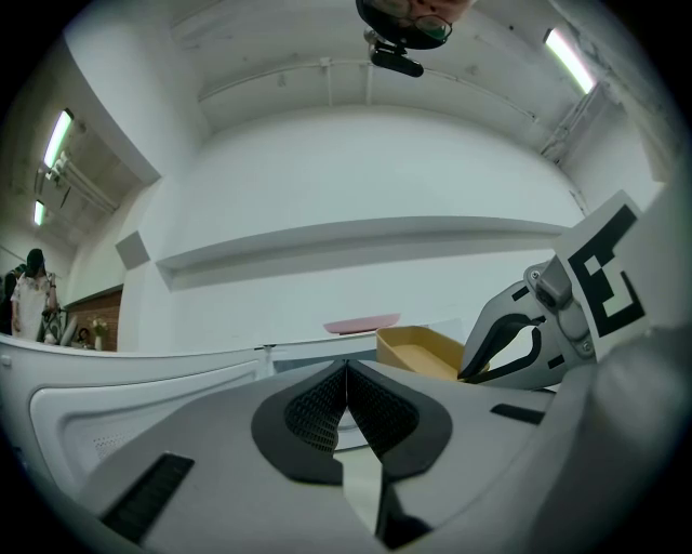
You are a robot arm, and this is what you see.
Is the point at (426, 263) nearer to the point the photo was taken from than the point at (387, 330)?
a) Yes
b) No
b) No
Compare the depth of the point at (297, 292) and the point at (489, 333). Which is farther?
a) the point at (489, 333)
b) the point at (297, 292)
b) the point at (297, 292)
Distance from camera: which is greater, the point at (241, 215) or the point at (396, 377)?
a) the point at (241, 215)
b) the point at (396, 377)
a) the point at (241, 215)
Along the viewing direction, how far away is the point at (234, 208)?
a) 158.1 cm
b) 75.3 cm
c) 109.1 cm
b) 75.3 cm
